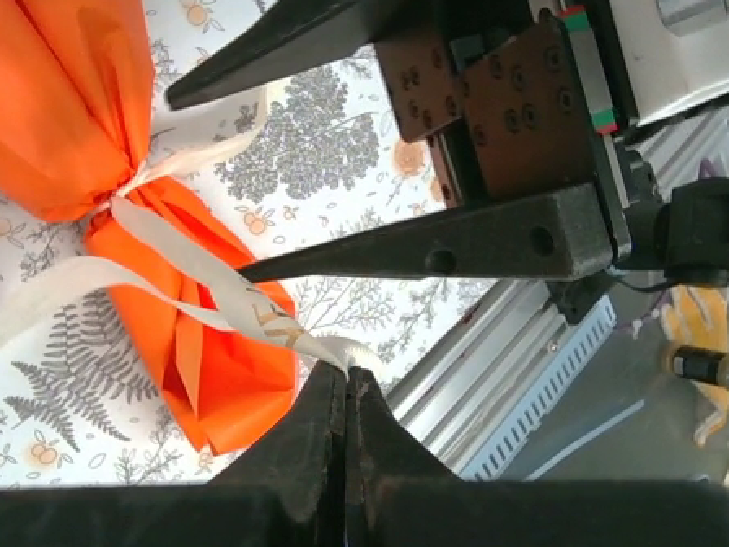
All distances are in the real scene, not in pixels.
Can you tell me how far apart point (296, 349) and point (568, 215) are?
7.4cm

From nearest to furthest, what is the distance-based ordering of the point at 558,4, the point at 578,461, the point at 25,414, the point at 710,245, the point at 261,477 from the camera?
1. the point at 261,477
2. the point at 558,4
3. the point at 25,414
4. the point at 710,245
5. the point at 578,461

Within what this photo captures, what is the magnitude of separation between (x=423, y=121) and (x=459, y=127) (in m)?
0.012

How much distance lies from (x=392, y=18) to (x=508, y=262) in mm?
93

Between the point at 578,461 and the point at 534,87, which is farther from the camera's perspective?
the point at 578,461

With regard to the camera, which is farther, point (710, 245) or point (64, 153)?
point (710, 245)

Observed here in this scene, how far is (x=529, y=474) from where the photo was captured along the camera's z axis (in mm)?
578

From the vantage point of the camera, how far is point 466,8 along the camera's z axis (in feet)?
0.626

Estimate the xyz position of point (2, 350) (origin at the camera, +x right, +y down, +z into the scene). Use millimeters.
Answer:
(-190, 40, 324)

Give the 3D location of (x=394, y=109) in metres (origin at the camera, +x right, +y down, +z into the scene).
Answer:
(0.011, -0.059, 0.235)

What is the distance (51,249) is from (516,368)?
1.285ft

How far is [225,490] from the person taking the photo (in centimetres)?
3.4

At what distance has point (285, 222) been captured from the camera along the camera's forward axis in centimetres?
42.6

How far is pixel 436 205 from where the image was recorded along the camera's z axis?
50.7cm

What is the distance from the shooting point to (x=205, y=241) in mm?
341

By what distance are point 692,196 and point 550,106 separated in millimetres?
444

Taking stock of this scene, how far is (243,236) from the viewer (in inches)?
16.04

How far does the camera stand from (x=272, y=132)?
0.419 meters

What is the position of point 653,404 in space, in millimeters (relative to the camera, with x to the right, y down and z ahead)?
(315, 143, 699)

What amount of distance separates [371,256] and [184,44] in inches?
10.25

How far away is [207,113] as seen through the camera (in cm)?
39.2

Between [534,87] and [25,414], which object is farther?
[25,414]

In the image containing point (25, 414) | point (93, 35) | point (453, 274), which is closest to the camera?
point (453, 274)
